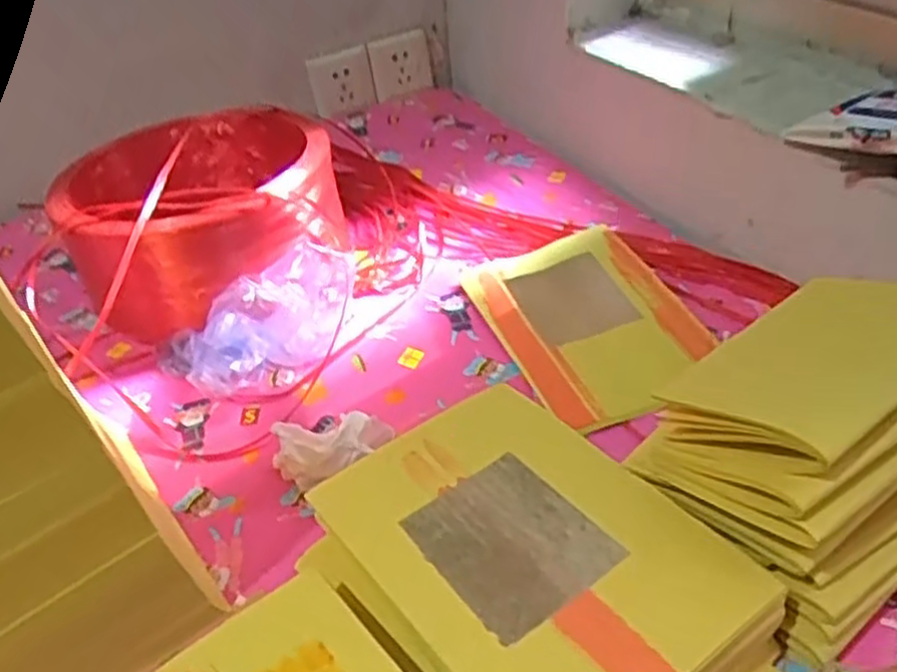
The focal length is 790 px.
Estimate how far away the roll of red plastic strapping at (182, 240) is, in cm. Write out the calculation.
Opposite edges: (77, 273), (331, 143)
Physical size ≈ 29.3 cm
Apparent size = √((331 - 77)² + (273 - 143)²) = 285 px
Depth = focal length × physical size / apparent size = 790 × 29.3 / 285 = 81.2 cm
